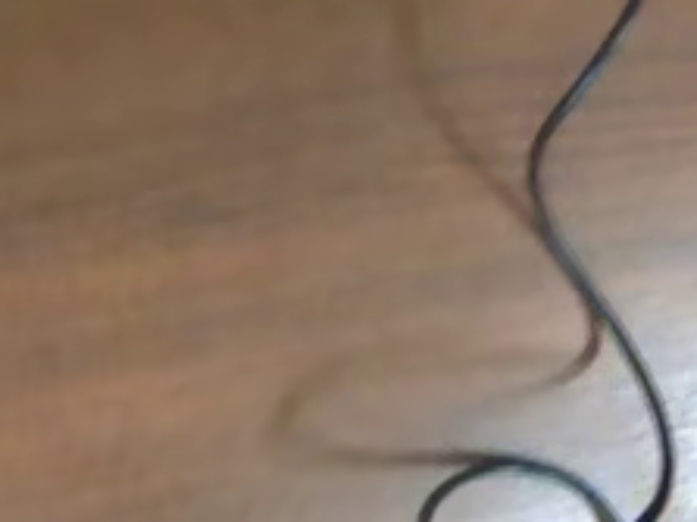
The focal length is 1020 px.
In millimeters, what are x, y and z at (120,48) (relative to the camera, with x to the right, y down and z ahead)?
(-91, -85, 401)

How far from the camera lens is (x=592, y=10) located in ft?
1.519

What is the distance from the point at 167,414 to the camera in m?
0.419

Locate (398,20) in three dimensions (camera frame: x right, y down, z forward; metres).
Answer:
(0.022, -0.105, 0.435)

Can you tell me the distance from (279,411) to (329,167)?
0.341 feet

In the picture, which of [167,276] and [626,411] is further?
[626,411]

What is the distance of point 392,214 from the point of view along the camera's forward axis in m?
0.441

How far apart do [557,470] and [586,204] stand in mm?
123

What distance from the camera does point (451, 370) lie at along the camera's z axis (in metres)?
0.456

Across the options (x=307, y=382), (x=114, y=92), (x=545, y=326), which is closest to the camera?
(x=114, y=92)

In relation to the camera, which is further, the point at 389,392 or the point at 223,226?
the point at 389,392

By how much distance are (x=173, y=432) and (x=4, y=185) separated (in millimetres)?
119

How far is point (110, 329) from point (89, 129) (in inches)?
3.13

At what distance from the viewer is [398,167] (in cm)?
44.1

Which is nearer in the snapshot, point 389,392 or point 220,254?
point 220,254

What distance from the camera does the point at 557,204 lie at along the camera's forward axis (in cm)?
46.6

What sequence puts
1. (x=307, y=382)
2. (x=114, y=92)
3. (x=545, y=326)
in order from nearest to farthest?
(x=114, y=92) → (x=307, y=382) → (x=545, y=326)

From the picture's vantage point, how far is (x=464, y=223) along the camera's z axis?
1.483 ft

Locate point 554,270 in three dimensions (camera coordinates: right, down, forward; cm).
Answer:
(9.5, 0.4, 46.8)

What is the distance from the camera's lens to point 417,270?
447mm

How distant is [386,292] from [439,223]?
0.126ft

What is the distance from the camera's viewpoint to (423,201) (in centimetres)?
44.5

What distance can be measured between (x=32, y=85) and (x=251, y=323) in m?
0.129
